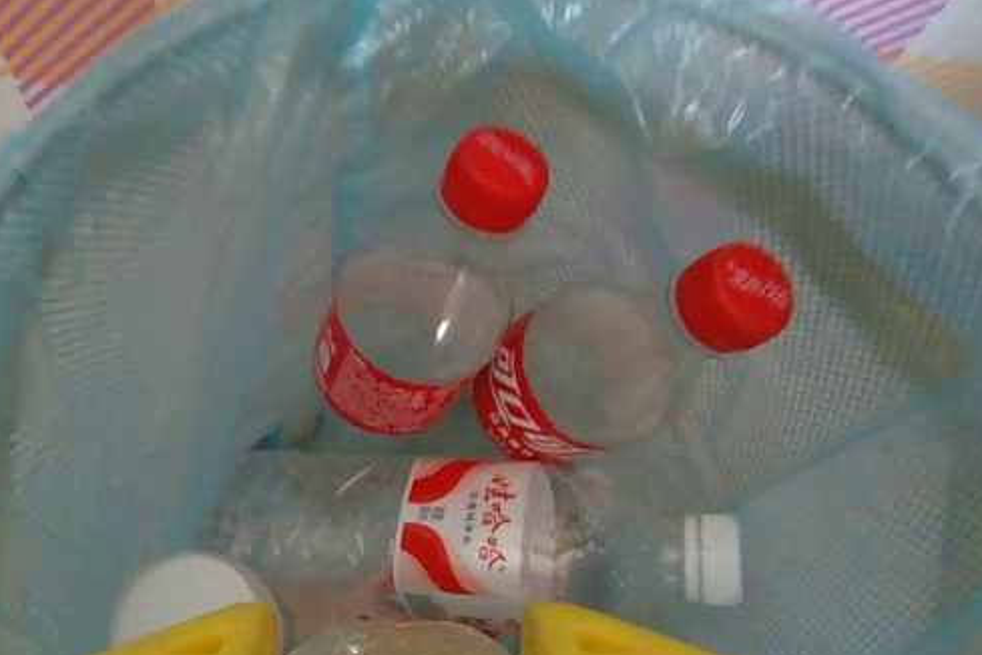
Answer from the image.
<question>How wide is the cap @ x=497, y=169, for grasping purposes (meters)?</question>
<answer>0.029 meters</answer>
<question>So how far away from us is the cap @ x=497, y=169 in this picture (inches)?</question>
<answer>9.0 inches</answer>
